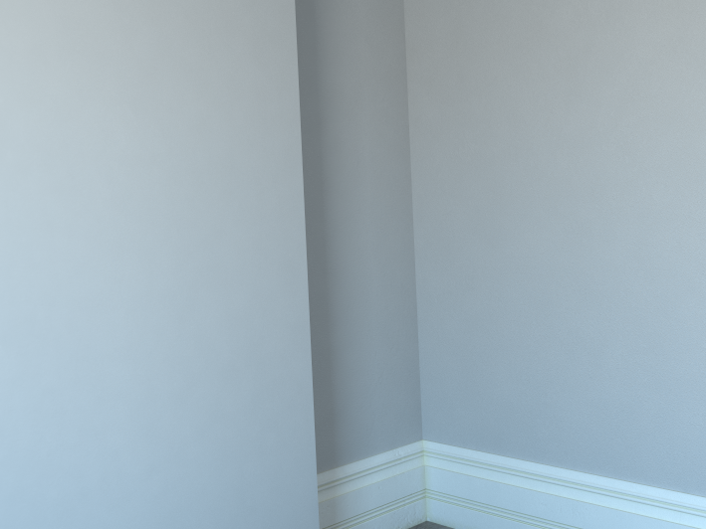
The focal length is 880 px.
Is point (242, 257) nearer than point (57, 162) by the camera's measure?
No

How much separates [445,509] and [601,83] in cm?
196

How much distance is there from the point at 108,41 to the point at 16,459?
1.24 metres

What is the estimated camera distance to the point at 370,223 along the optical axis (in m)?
3.83

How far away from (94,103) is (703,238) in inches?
82.1

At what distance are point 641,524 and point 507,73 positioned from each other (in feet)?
5.96

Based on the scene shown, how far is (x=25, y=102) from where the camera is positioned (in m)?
2.43

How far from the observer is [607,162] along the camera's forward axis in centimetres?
333

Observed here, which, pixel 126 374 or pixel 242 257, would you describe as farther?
pixel 242 257

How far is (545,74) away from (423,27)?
0.68 m

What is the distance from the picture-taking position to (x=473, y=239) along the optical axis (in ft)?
12.5

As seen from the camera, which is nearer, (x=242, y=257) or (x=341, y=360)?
(x=242, y=257)

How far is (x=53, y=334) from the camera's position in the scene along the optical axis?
2.50 m

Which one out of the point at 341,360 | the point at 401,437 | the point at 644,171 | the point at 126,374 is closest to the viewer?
the point at 126,374

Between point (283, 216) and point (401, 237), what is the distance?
98 cm

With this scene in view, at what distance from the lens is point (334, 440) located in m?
3.69

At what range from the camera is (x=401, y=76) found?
3963mm

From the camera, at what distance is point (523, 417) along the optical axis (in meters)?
3.69

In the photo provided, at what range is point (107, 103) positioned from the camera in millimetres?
2610

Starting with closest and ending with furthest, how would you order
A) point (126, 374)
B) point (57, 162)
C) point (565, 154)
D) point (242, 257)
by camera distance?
1. point (57, 162)
2. point (126, 374)
3. point (242, 257)
4. point (565, 154)

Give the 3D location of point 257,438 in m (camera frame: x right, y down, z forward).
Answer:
(-0.33, 0.59, 3.04)

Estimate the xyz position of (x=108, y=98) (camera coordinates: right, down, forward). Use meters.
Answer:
(-0.73, -0.50, 2.61)

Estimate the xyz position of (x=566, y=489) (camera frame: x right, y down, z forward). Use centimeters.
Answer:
(84, 89, 355)
